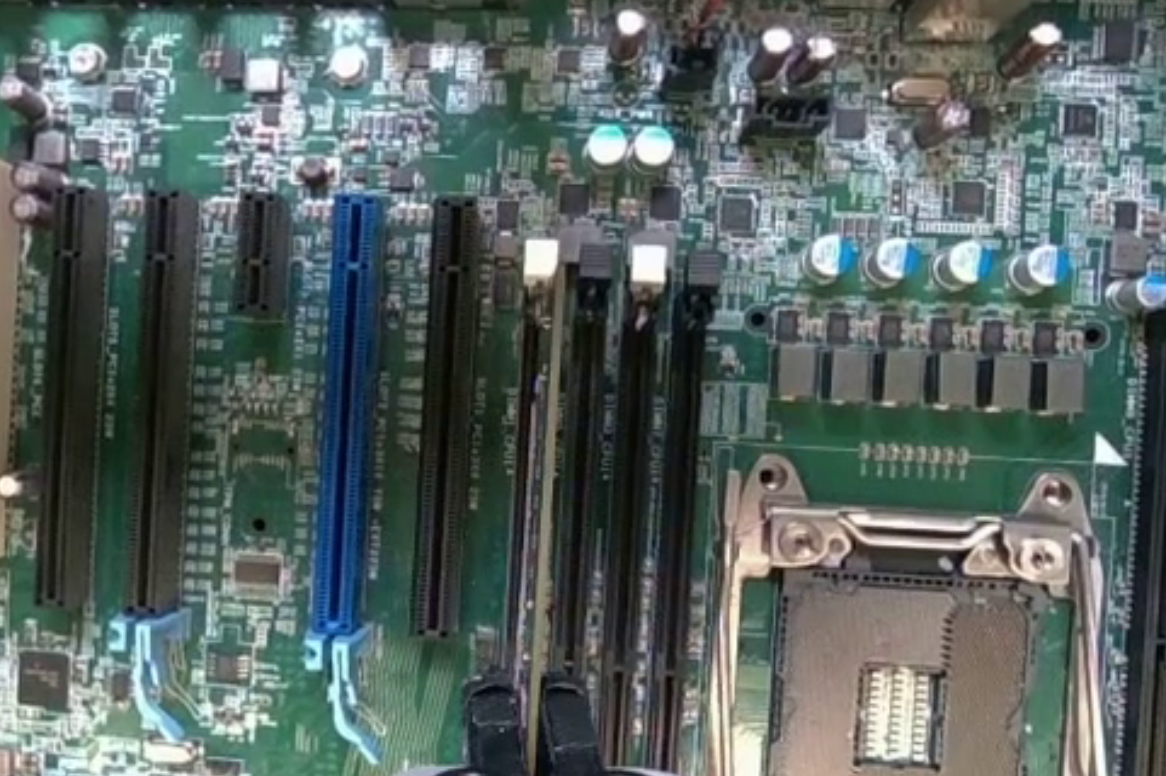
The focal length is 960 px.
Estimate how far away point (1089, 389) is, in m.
0.19
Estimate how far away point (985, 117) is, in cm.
19.1
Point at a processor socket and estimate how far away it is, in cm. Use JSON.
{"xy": [912, 702], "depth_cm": 19.2}
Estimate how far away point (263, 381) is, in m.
0.21
